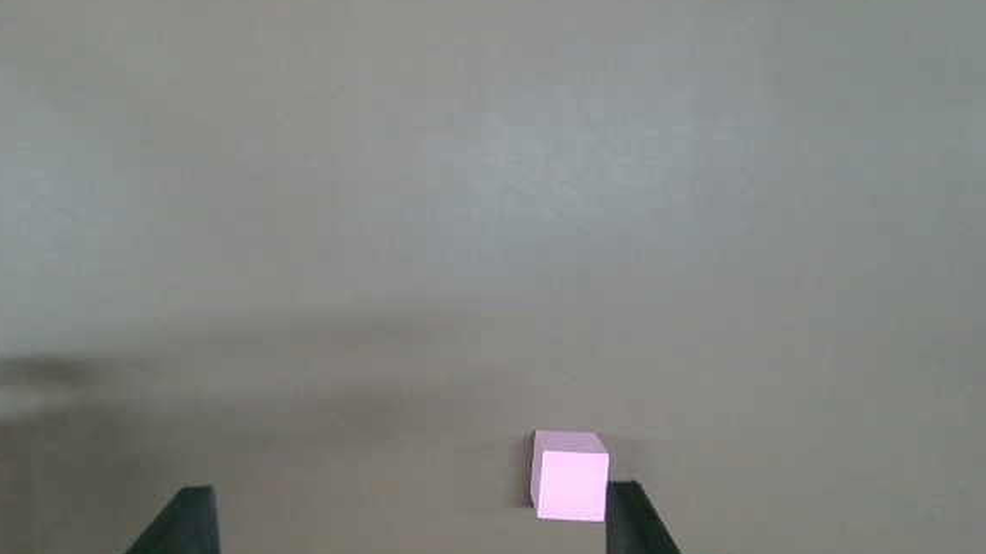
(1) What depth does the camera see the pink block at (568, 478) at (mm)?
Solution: 584 mm
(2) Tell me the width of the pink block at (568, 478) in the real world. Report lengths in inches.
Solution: 2.5 in
